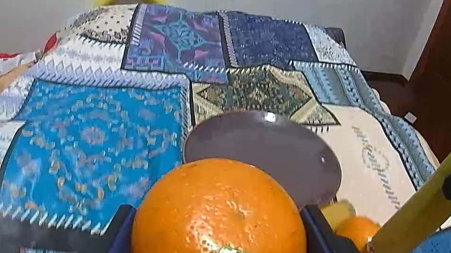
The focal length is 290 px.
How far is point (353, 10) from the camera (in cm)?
154.5
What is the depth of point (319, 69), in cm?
59.7
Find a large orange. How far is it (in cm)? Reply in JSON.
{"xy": [218, 243], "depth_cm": 8.0}
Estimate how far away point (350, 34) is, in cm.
166.4
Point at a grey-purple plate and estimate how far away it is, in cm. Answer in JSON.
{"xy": [266, 146], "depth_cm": 38.1}
